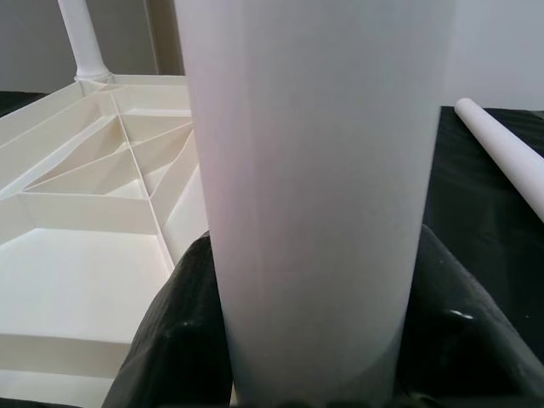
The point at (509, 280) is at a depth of 23.0cm.
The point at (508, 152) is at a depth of 34.1cm.
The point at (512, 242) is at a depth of 26.3cm.
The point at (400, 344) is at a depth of 6.2cm.
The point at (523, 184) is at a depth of 30.1cm.
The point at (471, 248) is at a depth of 25.5cm.
